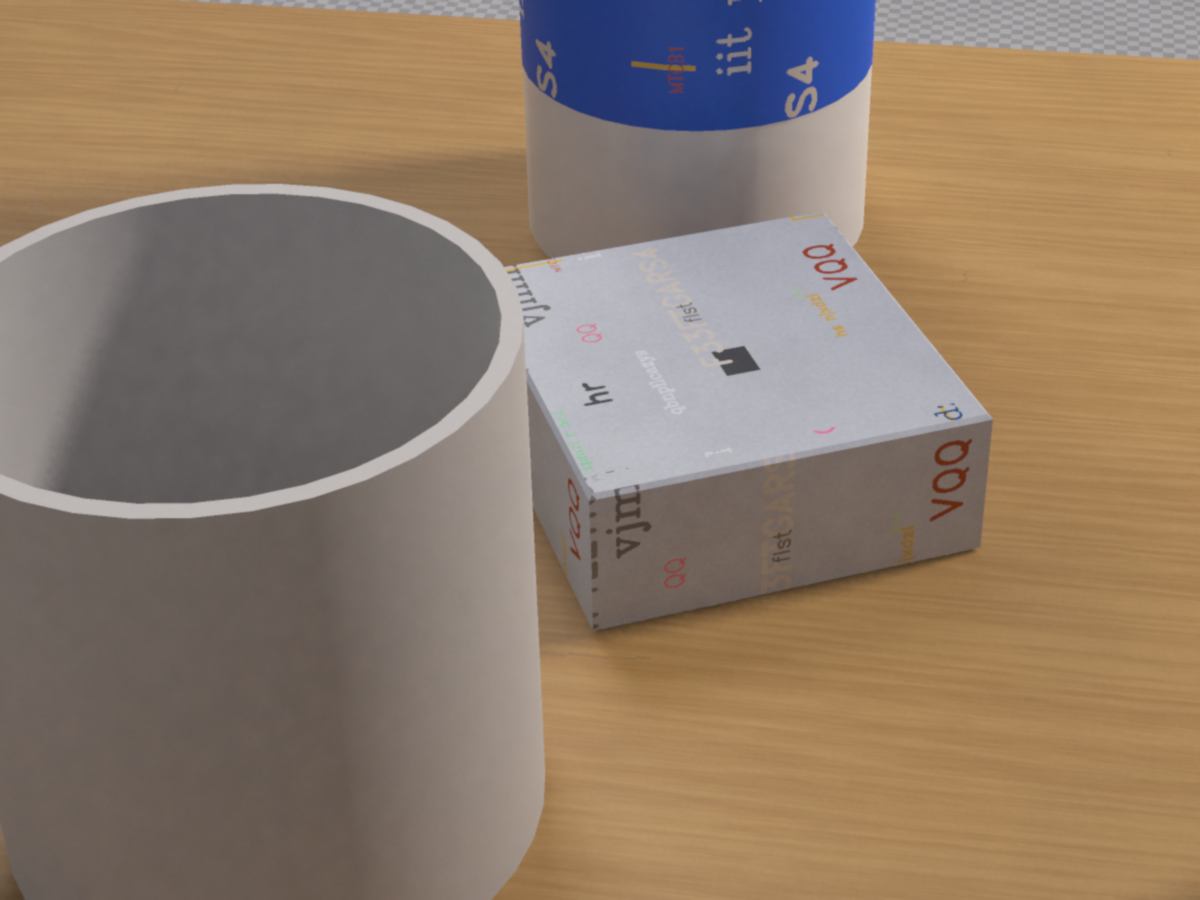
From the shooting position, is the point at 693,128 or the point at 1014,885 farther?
the point at 693,128

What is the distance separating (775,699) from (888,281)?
13.8cm

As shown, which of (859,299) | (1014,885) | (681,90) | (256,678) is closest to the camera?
(256,678)

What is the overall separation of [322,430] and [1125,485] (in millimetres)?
154

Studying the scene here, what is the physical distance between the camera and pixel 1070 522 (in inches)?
16.08

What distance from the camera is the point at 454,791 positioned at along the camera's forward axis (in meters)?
0.32

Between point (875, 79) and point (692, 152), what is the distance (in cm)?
12.1

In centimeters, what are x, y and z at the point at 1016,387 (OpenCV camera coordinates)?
(8.3, -1.2, 44.5)

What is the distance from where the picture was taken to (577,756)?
360mm

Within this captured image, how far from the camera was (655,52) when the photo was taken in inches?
17.45

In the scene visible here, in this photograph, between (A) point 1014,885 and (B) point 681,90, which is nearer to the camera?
(A) point 1014,885

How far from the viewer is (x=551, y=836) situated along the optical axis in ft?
1.13

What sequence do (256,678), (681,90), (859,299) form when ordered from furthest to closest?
(681,90)
(859,299)
(256,678)

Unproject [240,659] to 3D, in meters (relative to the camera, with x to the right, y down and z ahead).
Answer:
(-0.046, 0.027, 0.285)

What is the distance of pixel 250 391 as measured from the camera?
0.36 m

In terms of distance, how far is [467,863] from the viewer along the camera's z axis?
0.33 m

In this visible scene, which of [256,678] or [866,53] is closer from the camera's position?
[256,678]

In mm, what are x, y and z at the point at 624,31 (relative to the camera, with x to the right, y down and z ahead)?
(5, -83, 443)

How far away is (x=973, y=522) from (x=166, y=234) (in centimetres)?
15.2

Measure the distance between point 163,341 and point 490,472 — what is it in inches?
3.08

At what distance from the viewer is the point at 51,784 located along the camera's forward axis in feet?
1.00

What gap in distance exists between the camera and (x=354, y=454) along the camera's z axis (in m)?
0.36

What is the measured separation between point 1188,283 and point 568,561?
0.17 m
